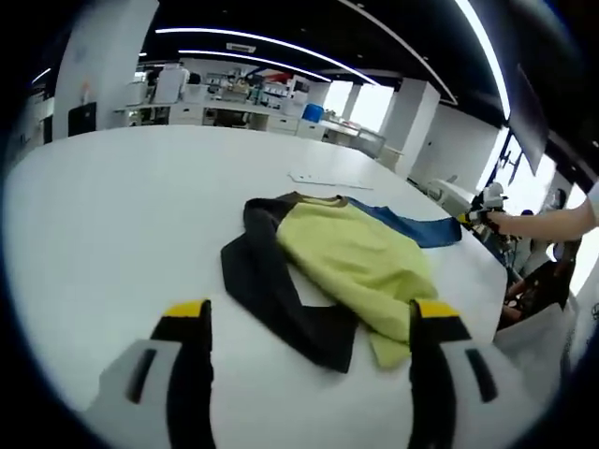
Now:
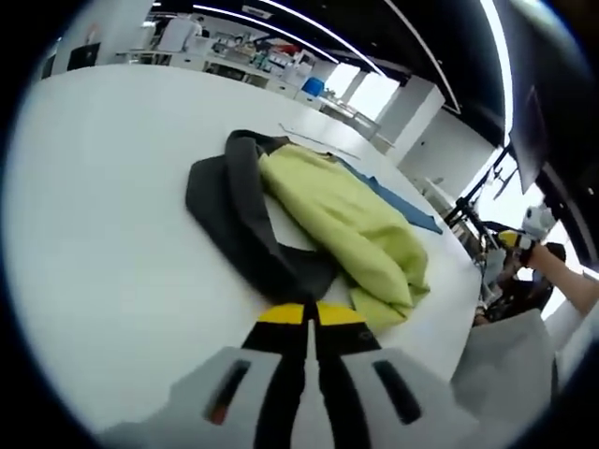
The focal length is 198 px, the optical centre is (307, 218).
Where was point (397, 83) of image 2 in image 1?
[391, 89]
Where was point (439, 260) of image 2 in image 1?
[457, 275]
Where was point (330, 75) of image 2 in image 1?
[326, 95]
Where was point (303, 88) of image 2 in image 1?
[303, 116]
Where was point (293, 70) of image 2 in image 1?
[290, 101]
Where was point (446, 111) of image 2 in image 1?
[445, 105]
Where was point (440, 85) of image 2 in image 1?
[432, 81]
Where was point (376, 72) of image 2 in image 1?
[369, 83]
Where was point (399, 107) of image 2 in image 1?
[399, 112]
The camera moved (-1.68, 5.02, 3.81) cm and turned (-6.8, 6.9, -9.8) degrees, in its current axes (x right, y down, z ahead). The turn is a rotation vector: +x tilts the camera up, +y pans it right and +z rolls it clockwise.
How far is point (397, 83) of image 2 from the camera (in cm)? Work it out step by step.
Same point in image 1: (391, 89)
Lens distortion: too large to triangulate
Depth by eye ≈ 448.6 cm
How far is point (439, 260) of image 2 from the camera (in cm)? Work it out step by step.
Same point in image 1: (457, 275)
Lens distortion: too large to triangulate
Depth by eye ≈ 37.9 cm
